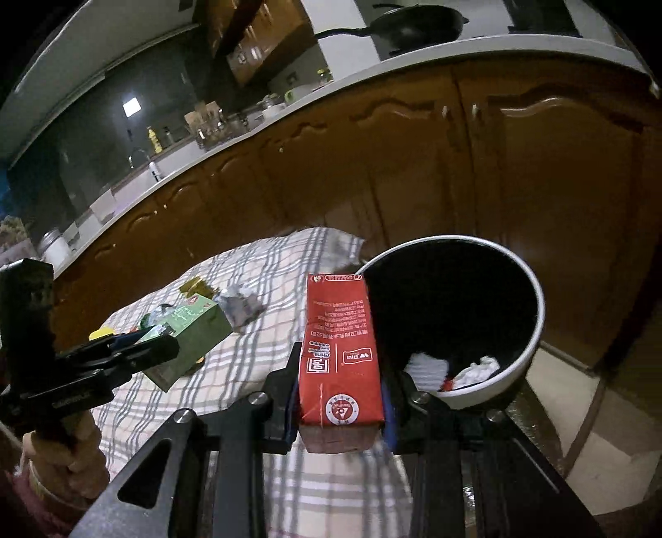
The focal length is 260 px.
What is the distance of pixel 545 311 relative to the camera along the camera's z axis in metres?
0.505

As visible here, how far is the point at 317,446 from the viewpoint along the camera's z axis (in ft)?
0.319

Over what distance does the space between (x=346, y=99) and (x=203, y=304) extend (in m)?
0.719

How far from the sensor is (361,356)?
10.1cm

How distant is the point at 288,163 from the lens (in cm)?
118.0

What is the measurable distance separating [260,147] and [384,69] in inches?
43.65

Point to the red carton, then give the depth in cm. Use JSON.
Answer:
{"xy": [341, 352], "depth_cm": 10.2}

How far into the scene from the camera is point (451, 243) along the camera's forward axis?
276mm

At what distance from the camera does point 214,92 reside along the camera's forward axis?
4.975ft

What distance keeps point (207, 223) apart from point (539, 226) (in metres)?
1.602

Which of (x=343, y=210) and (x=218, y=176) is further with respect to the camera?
(x=218, y=176)

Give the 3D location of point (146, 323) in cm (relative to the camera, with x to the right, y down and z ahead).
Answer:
(-35.0, 6.9, 37.1)

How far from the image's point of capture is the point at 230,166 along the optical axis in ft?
4.414

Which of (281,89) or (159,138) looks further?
(281,89)

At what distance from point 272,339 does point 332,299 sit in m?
0.186

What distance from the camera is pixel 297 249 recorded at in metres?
0.421

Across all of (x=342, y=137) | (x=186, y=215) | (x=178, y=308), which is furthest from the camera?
(x=186, y=215)

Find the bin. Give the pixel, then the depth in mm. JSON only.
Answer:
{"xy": [533, 331], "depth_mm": 151}

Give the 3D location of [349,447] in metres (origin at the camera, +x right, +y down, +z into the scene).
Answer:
(0.006, 0.073, 0.098)
